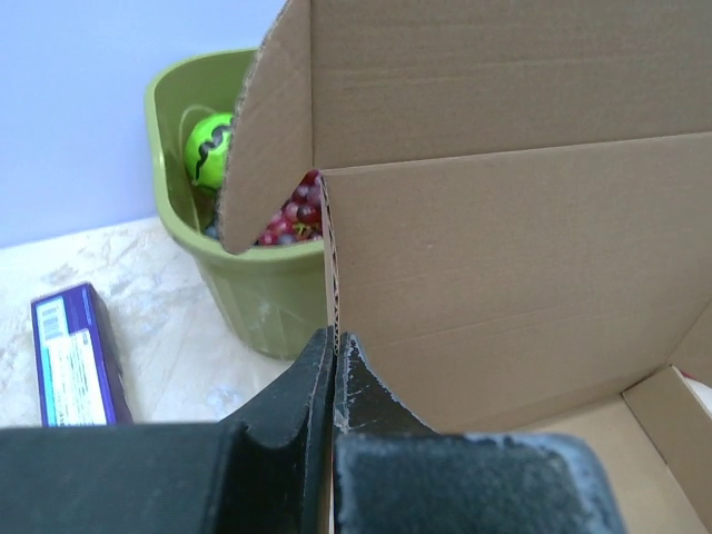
1. At what distance from the camera does the surface at (679,516) appear? Reply in plain English.
The depth is 30.5 cm.
2. At what distance from the camera does the surface at (574,186) appear? Reply in plain English.
The depth is 17.0 cm.
3. At what distance from the camera does the surface at (593,422) appear? Reply in plain English.
The depth is 34.3 cm.
4. At what distance from the camera does the surface at (112,347) appear? Reply in plain English.
The depth is 37.2 cm.
5. At what distance from the camera does the surface at (525,256) appear? Reply in plain English.
The depth is 19.0 cm.
6. At what distance from the camera does the surface at (128,129) appear? Reply in plain English.
The depth is 42.3 cm.
